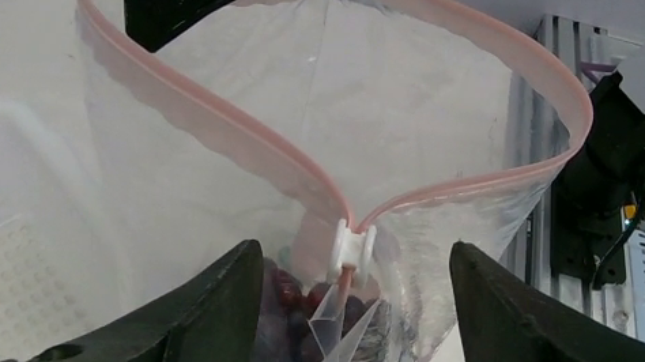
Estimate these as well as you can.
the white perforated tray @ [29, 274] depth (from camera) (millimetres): 420
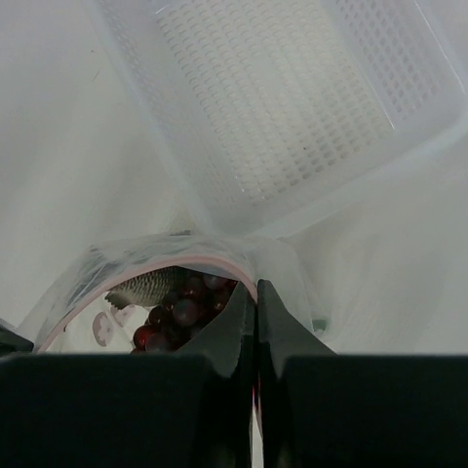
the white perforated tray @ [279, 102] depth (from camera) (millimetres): 432
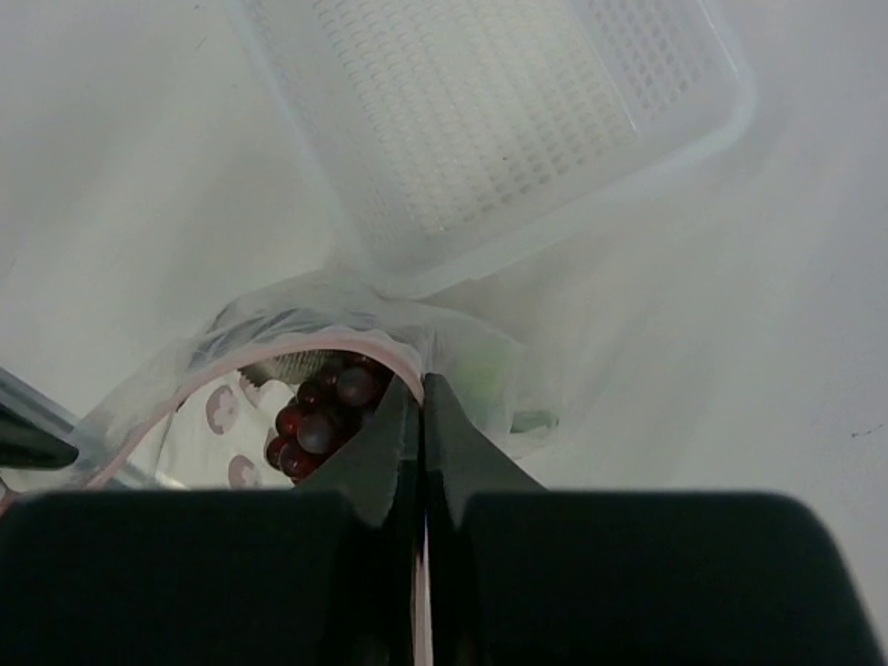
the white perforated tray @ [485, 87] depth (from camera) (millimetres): 459
